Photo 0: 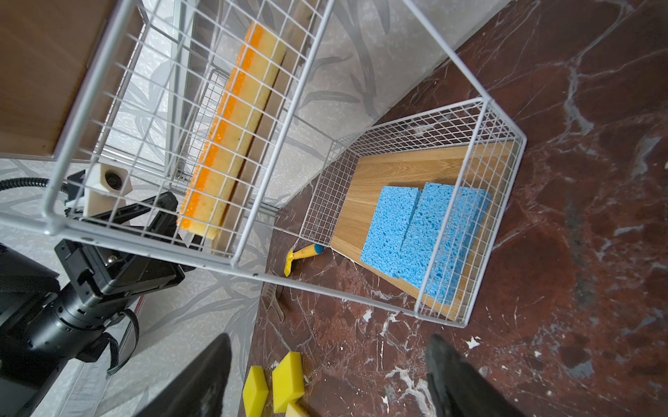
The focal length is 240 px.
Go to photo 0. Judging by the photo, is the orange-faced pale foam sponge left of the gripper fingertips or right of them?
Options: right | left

left

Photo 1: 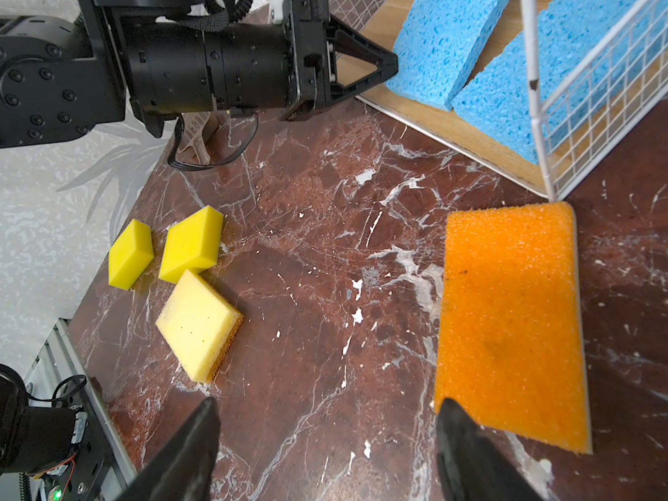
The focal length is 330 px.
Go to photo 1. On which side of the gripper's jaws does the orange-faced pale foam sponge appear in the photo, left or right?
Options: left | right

right

